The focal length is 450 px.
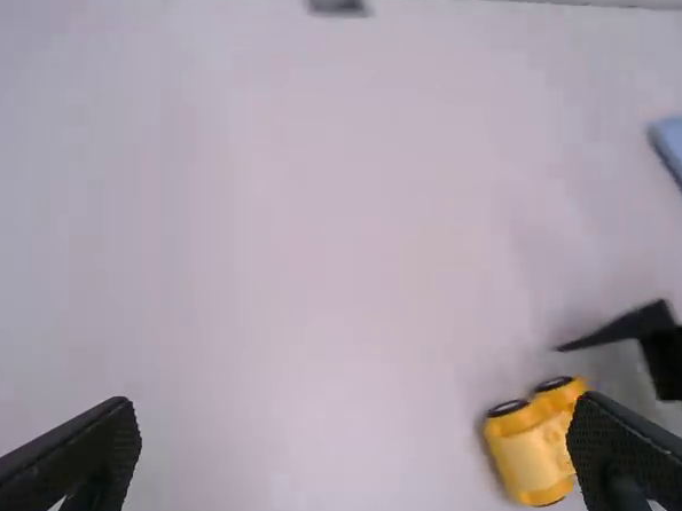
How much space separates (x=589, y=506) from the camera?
0.086 m

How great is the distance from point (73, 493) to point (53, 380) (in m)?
0.170

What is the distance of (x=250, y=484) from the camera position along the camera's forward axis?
235 millimetres

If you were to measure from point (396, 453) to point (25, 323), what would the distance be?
214 mm

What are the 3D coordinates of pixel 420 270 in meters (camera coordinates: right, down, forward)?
(0.058, 0.011, 0.328)

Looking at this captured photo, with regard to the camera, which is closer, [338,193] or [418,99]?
[338,193]

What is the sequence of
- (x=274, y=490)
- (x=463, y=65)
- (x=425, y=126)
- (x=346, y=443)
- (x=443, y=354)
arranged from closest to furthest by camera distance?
(x=274, y=490) → (x=346, y=443) → (x=443, y=354) → (x=425, y=126) → (x=463, y=65)

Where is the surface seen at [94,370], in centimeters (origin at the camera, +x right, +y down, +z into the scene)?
(-12.5, 5.9, 22.9)

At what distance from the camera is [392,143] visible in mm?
366

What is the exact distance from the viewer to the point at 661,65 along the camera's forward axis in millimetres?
623

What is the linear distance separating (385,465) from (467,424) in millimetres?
66

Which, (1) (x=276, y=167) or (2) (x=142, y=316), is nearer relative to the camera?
(2) (x=142, y=316)

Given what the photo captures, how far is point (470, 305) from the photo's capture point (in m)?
0.333

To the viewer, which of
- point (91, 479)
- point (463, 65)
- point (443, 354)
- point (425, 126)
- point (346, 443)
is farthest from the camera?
point (463, 65)

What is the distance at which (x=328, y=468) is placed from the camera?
25.3cm

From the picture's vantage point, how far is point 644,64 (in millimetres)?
604

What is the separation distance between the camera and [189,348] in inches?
9.84

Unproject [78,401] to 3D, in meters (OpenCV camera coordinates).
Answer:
(-0.129, 0.072, 0.222)

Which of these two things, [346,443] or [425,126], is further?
[425,126]

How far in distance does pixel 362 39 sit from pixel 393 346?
0.278m

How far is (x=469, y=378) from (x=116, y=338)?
0.735ft

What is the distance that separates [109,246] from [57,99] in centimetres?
10.3

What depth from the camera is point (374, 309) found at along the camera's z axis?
0.989 ft
